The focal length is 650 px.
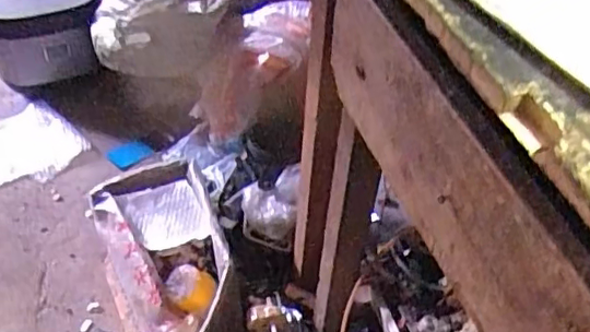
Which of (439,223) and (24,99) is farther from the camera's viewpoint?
(24,99)

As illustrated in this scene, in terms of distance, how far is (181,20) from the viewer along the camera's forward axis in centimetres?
112.4

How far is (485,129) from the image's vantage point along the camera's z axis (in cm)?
39.7

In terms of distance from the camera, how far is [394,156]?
52.6 cm

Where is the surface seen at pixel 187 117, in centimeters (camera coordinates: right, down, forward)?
(-21.3, -9.6, 130.8)

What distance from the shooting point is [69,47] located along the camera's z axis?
1.28 metres

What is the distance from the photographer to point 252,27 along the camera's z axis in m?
1.23

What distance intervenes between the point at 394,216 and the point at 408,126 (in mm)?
511

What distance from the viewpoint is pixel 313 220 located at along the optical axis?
1016mm

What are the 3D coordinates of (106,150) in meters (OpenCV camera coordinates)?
(-0.399, -0.033, 1.407)

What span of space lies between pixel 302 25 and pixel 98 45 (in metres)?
0.38

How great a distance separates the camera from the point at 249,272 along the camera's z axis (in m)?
1.22

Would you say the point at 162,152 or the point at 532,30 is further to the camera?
the point at 162,152

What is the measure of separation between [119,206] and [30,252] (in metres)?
0.25

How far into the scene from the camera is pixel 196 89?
124.4 cm

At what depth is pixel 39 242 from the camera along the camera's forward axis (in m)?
1.23

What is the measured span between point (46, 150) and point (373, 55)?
0.98 m

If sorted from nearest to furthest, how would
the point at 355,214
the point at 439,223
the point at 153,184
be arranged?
the point at 439,223, the point at 355,214, the point at 153,184

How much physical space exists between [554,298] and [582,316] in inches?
0.83

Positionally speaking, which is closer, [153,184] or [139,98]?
[153,184]

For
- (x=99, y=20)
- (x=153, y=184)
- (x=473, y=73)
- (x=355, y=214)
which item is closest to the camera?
(x=473, y=73)

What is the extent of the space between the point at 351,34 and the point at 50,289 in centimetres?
82.8

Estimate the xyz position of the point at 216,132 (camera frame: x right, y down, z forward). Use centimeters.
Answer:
(-15.5, -6.6, 131.2)
